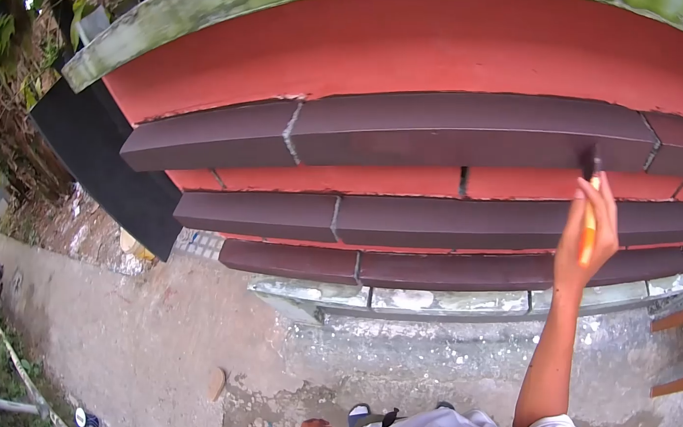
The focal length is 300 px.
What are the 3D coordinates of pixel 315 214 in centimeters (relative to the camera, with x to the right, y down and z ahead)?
(-6.1, 0.3, 70.5)

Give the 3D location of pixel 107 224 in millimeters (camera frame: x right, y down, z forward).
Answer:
(-2934, 190, 2925)

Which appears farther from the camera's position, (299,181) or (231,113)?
(299,181)

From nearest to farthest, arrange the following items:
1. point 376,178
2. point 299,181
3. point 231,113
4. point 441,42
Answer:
point 441,42, point 231,113, point 376,178, point 299,181

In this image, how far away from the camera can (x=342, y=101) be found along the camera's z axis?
0.473 m

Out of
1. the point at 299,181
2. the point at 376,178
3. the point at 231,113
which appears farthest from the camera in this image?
the point at 299,181

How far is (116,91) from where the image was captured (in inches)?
21.59

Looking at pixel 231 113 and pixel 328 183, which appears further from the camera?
pixel 328 183

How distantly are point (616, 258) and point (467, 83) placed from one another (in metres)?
0.867

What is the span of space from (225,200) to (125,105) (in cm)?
38.6

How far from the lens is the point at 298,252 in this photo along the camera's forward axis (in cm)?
97.5

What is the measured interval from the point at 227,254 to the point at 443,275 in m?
0.720

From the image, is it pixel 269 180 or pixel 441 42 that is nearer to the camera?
pixel 441 42

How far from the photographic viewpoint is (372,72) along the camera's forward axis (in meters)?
0.421

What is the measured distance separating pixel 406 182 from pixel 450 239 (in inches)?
11.60

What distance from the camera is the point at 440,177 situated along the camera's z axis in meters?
0.587

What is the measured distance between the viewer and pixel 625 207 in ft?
1.903

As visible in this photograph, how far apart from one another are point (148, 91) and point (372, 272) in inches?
30.37

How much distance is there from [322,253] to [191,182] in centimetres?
46.3

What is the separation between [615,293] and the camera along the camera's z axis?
794 millimetres

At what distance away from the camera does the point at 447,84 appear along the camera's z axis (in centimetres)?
40.4

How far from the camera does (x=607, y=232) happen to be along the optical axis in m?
0.255

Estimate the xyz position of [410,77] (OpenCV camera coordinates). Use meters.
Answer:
(0.101, -0.203, 0.413)
